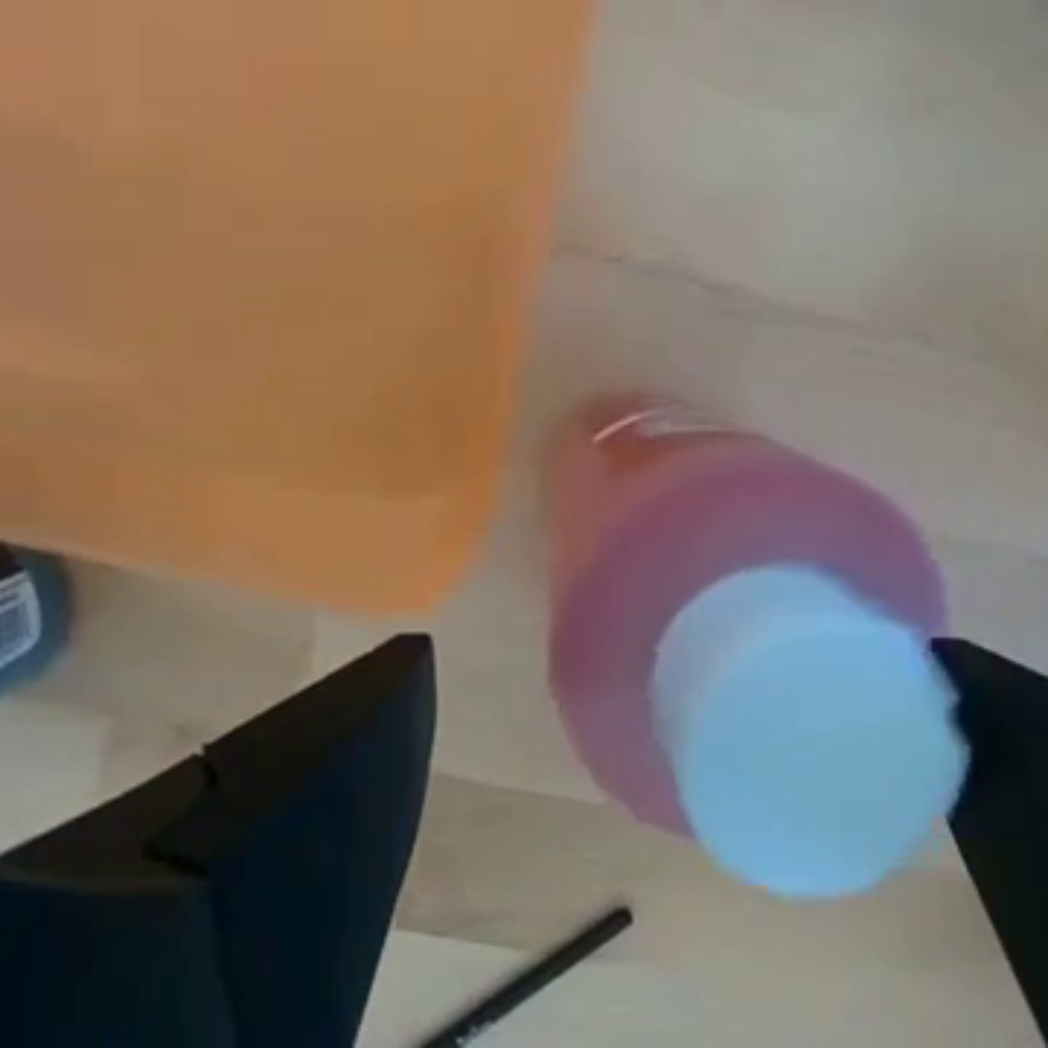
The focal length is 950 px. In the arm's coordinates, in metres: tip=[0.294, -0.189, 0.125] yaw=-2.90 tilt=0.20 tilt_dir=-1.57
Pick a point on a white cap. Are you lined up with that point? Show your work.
White cap: at (807, 726)
Going straight down, the gripper lands at: (691, 678)
Error right in the picture ≈ 0.007 m
Error up in the picture ≈ 0.003 m
Picture right, in the arm's axes = (cos(yaw), sin(yaw)) = (cos(-2.90), sin(-2.90)) = (-0.971, -0.239)
Picture up, in the arm's axes = (-sin(yaw), cos(yaw)) = (0.239, -0.971)
Move = error right × picture right + error up × picture up = 0.007 × (-0.971, -0.239) + 0.003 × (0.239, -0.971) = (-0.006, -0.005) m
New position = tip + move = (0.294, -0.189) + (-0.006, -0.005) = (0.288, -0.194) m
Length of the move = √((-0.006)² + (-0.005)²) = 0.008 m
Lined up (within 0.02 m)? 0.008 < 0.02, so yes
